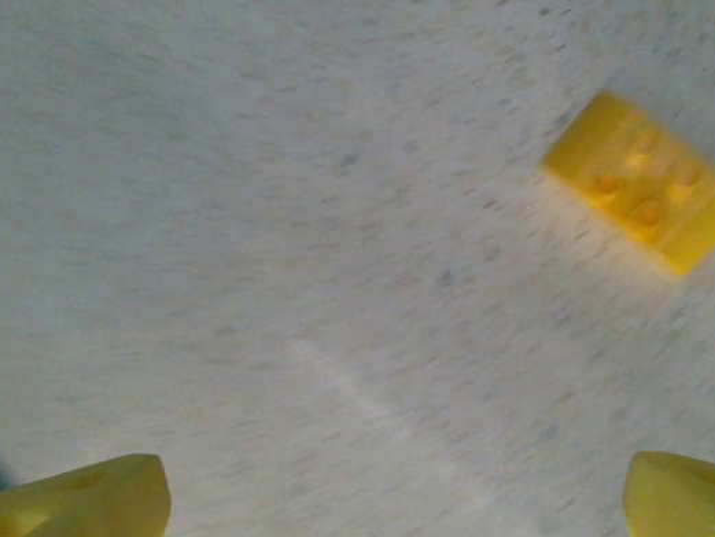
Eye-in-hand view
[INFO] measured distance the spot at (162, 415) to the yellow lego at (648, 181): 257 millimetres
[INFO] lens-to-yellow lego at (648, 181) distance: 165 millimetres
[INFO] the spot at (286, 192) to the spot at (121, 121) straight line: 105 millimetres
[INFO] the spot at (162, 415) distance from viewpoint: 292 millimetres
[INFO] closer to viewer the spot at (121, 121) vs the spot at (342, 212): The spot at (342, 212)
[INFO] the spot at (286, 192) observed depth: 244 millimetres
